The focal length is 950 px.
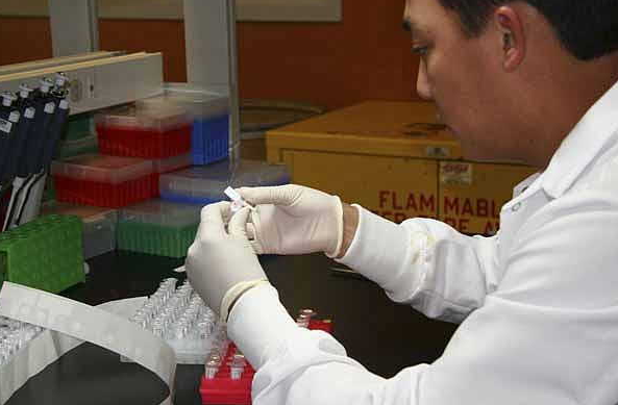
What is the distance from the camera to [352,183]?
9.17ft

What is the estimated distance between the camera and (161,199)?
6.15 feet

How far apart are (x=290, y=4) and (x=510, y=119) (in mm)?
2596

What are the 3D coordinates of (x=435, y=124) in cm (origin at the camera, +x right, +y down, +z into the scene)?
(38, -24, 287)

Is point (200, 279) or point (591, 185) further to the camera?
point (200, 279)

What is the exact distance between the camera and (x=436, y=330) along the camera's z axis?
4.68 feet

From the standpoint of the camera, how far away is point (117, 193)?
1.80 metres

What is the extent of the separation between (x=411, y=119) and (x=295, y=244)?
5.31ft

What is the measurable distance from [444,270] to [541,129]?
0.40 meters

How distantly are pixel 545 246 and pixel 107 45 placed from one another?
133 inches

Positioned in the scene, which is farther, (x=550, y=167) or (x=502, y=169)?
(x=502, y=169)

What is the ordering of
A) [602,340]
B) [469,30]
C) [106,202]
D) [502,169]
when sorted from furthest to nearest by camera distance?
[502,169], [106,202], [469,30], [602,340]

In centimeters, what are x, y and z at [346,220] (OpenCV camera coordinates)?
(6, 3, 145)

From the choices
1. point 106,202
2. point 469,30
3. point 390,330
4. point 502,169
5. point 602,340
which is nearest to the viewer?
point 602,340

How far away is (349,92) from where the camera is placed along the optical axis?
3587mm

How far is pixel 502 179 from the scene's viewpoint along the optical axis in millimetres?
2599

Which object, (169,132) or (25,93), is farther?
(169,132)

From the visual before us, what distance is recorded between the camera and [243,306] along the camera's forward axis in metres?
1.09

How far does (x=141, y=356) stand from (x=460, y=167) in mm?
1635

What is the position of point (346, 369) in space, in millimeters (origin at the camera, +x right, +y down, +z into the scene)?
(40, 180, 1020)

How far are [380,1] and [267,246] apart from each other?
216 cm

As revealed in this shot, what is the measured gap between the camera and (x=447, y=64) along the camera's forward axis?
110 cm

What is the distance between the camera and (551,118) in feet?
3.55
